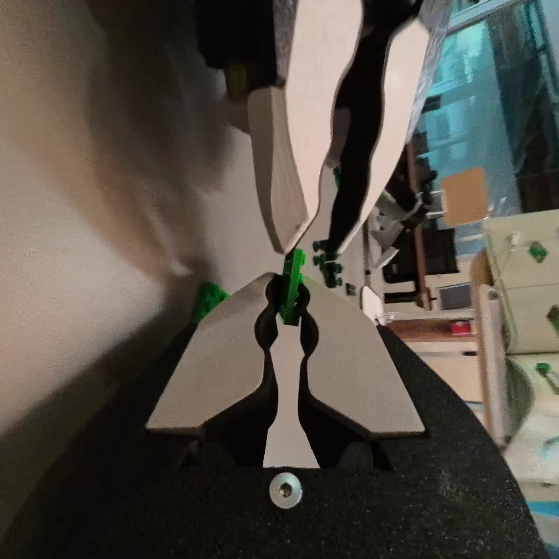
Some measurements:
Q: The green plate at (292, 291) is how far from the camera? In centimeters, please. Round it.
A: That's 12 centimeters.
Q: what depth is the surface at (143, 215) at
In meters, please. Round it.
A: The depth is 0.11 meters.
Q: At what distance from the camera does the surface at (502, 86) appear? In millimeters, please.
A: Looks like 3927 millimeters.
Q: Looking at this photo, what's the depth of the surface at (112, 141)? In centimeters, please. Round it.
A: 10 centimeters from the camera.
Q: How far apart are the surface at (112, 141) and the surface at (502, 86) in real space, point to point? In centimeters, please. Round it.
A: Just about 558 centimeters.
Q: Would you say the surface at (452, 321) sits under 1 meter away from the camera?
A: nope
